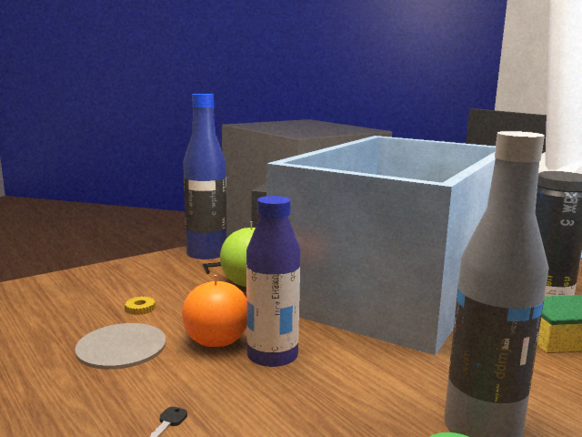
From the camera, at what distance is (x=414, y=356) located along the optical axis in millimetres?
543

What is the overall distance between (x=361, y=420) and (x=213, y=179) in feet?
1.392

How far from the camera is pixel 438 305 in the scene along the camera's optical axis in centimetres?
53.2

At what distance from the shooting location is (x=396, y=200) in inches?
20.88

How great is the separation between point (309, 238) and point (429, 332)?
155mm

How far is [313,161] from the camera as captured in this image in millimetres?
663

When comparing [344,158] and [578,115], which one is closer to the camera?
[344,158]

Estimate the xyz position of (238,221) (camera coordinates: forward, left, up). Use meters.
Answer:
(2.358, 0.223, -0.014)

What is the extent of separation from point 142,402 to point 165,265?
0.327 meters

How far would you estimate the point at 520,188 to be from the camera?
1.226ft

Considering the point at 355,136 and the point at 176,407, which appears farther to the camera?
the point at 355,136

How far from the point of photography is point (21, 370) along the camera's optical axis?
507 mm

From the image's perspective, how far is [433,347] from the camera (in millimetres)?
545

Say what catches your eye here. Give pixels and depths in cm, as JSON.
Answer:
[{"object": "bottle", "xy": [273, 286], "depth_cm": 49.8}, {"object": "jar", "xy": [560, 228], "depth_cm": 64.5}, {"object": "key", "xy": [170, 420], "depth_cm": 43.5}, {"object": "coaster", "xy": [120, 346], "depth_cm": 54.3}]

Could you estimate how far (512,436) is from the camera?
1.352 ft

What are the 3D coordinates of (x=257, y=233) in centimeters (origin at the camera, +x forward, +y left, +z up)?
(49.9, 3.0, -1.4)

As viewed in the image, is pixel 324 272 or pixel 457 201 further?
pixel 324 272

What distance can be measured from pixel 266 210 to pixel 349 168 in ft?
0.955
